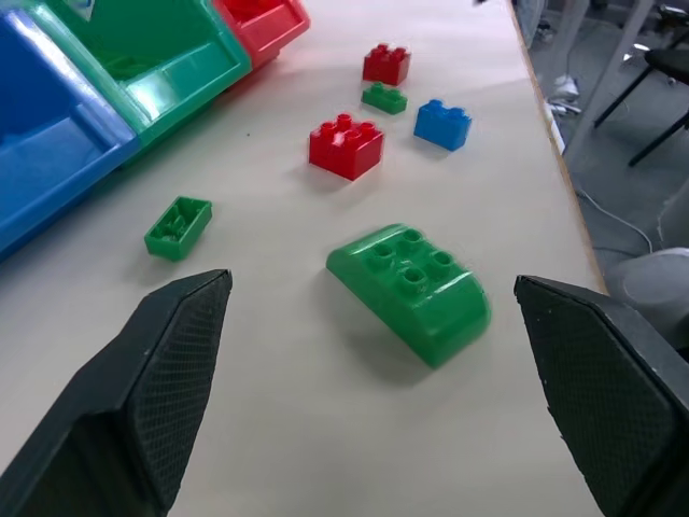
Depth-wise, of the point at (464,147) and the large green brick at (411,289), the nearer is the large green brick at (411,289).
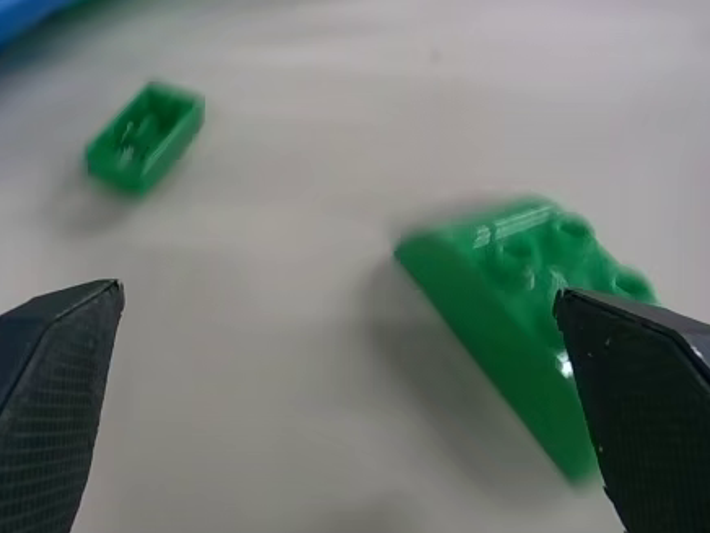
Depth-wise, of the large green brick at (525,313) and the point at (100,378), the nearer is the point at (100,378).
